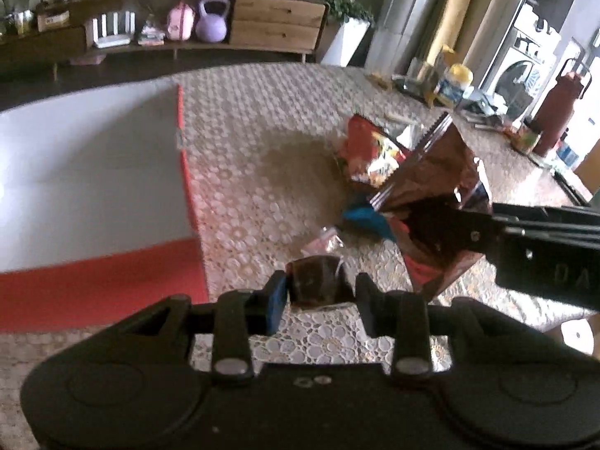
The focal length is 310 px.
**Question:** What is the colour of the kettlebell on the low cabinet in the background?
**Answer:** Light purple

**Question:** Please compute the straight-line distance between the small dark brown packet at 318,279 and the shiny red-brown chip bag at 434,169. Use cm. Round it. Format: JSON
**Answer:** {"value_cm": 8}

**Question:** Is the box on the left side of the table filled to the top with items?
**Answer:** No, the visible part of the box's interior is not filled to the top.

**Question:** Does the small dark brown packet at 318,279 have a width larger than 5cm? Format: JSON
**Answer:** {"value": false}

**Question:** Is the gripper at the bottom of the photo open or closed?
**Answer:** The gripper is partly open, with its fingers on either side of a small dark packet.

